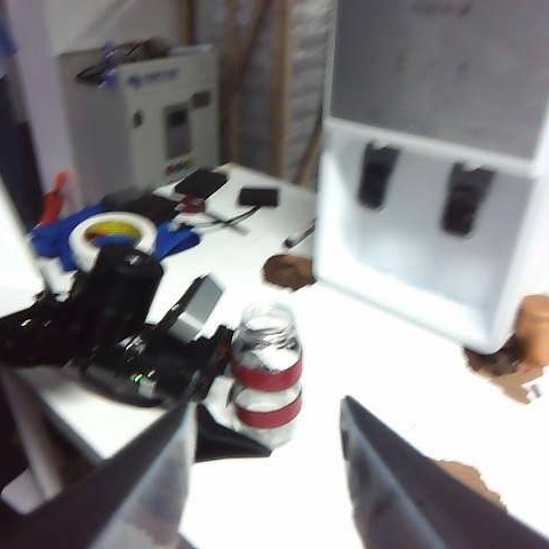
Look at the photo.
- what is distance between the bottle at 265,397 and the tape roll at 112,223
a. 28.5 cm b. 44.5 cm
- b.
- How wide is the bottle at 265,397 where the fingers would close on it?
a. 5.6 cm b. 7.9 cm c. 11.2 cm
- a.
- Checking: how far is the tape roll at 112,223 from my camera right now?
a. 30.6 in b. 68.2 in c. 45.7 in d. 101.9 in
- a.
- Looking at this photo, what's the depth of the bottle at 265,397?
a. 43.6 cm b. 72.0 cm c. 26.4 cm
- a.
